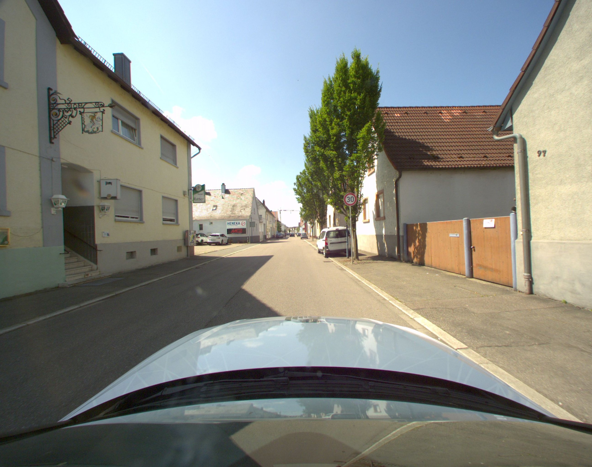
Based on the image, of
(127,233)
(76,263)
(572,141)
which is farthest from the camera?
(127,233)

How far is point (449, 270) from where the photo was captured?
7373 mm

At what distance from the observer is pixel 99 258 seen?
8.42 metres

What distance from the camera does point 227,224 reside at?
34470 mm

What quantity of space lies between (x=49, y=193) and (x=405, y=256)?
42.7ft

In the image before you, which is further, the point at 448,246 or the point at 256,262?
the point at 256,262

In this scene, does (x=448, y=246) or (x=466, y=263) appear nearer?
(x=466, y=263)

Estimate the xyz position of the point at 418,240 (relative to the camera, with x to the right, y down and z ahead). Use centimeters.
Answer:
(483, 35, 907)

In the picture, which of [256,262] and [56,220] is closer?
[56,220]

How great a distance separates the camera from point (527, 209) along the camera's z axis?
468 centimetres

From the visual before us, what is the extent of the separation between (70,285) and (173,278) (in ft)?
9.33

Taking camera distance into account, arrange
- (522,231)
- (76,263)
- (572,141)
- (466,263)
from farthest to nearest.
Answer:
(76,263) → (466,263) → (522,231) → (572,141)

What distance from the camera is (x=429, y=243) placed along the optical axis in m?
8.32

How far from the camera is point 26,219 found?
6.23m

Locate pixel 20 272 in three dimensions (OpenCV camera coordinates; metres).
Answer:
(-7.61, 1.07, 6.03)

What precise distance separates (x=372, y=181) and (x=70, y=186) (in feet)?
46.3

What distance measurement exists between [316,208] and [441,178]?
1508 centimetres

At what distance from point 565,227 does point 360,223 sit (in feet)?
39.3

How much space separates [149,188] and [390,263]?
12324 millimetres

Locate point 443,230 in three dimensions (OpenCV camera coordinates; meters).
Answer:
(4.84, -0.06, 7.46)

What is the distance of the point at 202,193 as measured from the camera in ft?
51.7

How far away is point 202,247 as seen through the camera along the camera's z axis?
25832mm

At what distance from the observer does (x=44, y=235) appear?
6649mm
